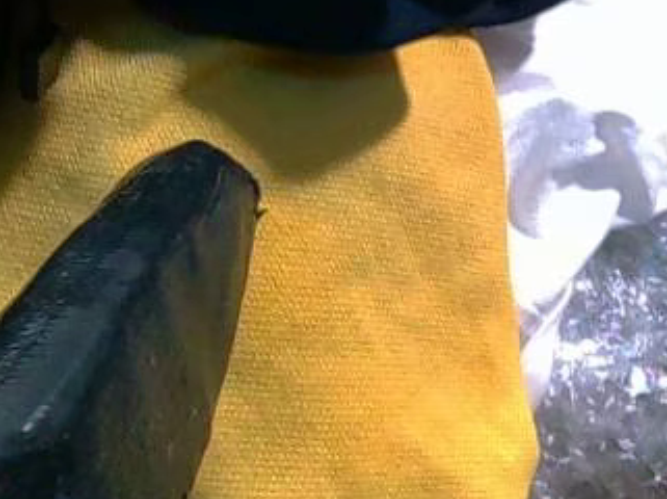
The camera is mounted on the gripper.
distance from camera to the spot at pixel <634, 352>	0.188 m.
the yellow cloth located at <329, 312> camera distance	0.129 m.
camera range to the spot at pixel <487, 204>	0.145 m.
